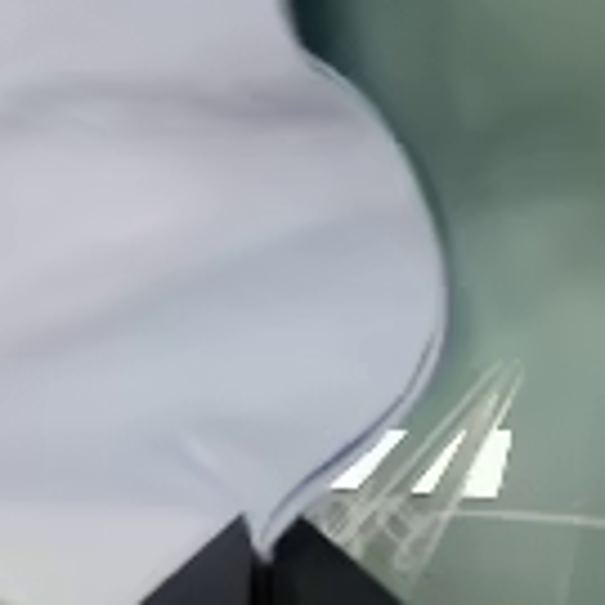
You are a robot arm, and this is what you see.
I want to know how far the spot at (472, 123) is from the camera. Measure in mm. Reply in plain English.
Approximately 174 millimeters.
Depth of the spot at (540, 64) from the viewer? Measure in mm. Reply in plain English.
Its depth is about 163 millimeters.
If I'm looking through this camera, how far away is the spot at (383, 194)? Measure in mm. Reply in plain English.
Depth: 188 millimeters.
Work out which of the spot at (566, 235) and the spot at (580, 522) is closer to the camera. Reply in plain English.
The spot at (566, 235) sits closer.
How far away from the viewer does the spot at (504, 548) sit? Measure in mm. Reply in plain English.
Its depth is about 222 millimeters.
